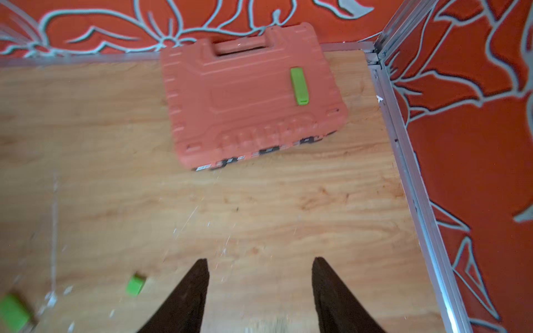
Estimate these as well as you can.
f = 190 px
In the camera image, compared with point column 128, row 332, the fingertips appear higher.
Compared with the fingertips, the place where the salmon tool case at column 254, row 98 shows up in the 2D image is higher.
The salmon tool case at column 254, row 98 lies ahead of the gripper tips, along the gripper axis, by 23.2 centimetres.
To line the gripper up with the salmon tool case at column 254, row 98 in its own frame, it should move 1.3 centimetres left and 4.2 centimetres up.
